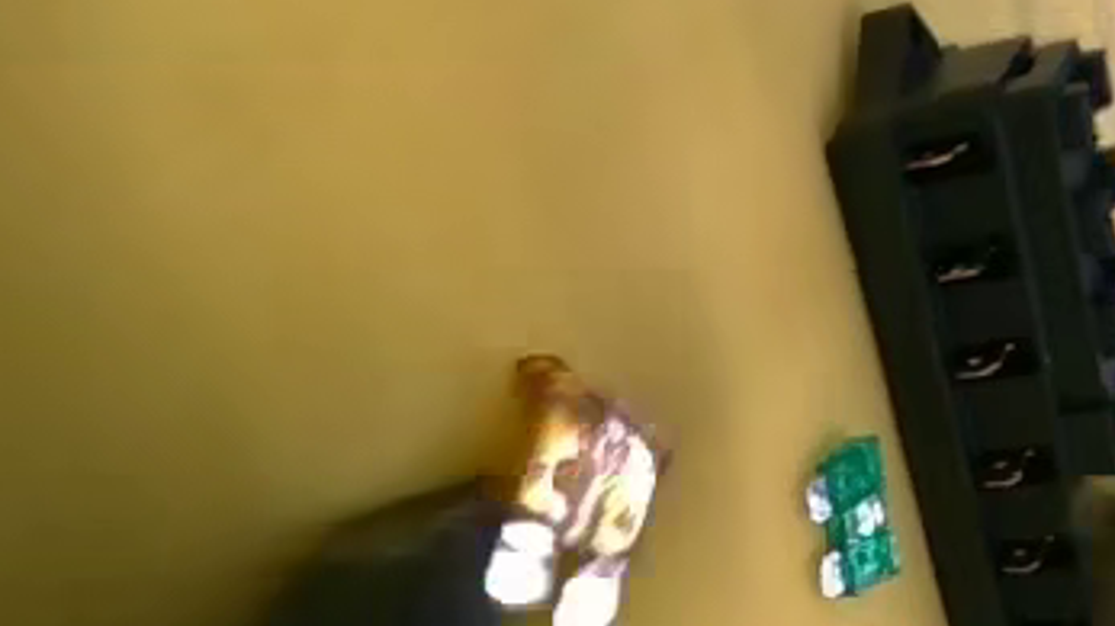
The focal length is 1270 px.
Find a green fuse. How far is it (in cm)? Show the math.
Location: (849, 489)
Endpoints: (839, 448), (863, 591)
Apparent size = sqrt((863 - 839)**2 + (591 - 448)**2) = 145 px
Real size ~ 1.8 cm
Depth = focal length * real size / apparent size = 1270 * 1.8 / 145 = 15.8 cm
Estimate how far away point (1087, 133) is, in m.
0.165
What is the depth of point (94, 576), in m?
0.065
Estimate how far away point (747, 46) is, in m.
0.152
